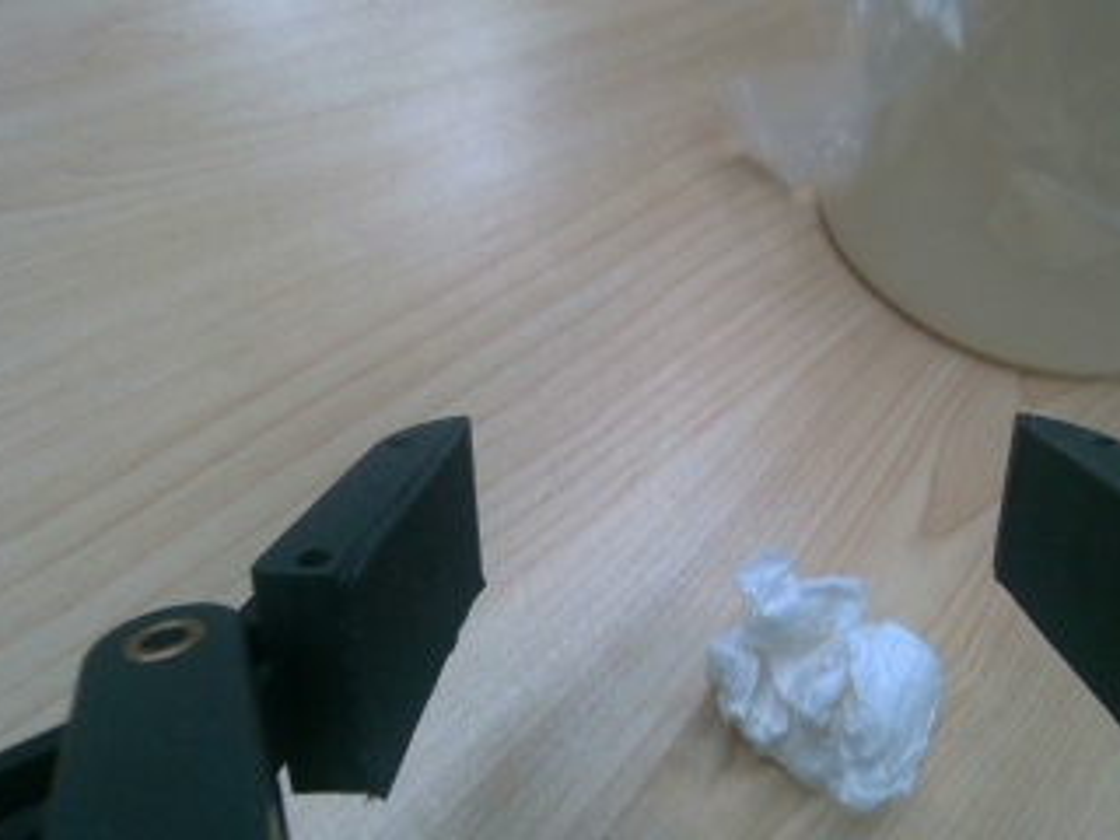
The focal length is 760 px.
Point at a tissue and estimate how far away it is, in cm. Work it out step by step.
Location: (824, 677)
Edges: (712, 640), (931, 724)
Span in pixels = sqrt((931 - 712)^2 + (724 - 640)^2) = 235 px
True span ≈ 3.9 cm
Depth = focal length * true span / span in pixels = 760 * 3.9 / 235 = 12.6 cm
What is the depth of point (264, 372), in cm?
18.1
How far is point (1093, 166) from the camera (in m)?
0.156
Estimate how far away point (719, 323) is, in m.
0.209
